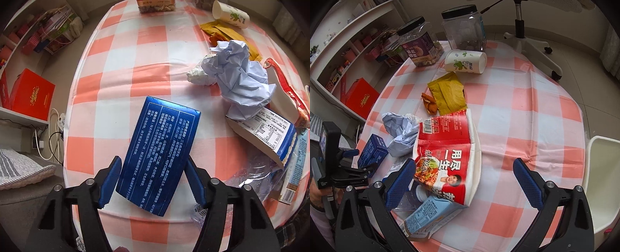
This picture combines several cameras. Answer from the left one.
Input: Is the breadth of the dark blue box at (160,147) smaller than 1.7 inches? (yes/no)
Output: No
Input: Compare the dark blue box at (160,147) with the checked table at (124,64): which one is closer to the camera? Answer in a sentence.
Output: Between the dark blue box at (160,147) and the checked table at (124,64), the one that comes first in depth is the dark blue box.
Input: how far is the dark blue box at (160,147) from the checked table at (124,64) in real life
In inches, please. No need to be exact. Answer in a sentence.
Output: A string stretched from the checked table at (124,64) to the dark blue box at (160,147) would measure 6 inches.
